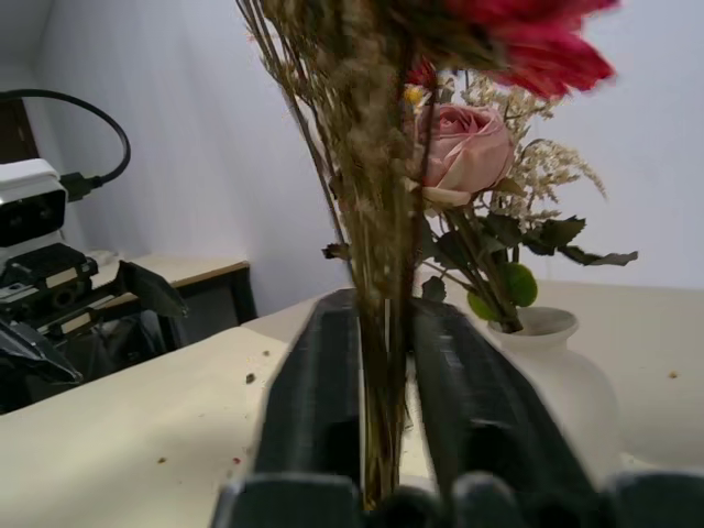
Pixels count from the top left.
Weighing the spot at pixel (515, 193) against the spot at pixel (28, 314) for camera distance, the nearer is the spot at pixel (515, 193).
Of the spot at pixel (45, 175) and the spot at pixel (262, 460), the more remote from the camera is the spot at pixel (45, 175).
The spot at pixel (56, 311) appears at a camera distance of 271 millimeters.
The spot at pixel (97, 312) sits 290 millimeters from the camera.
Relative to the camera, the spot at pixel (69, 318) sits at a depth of 277 millimeters.
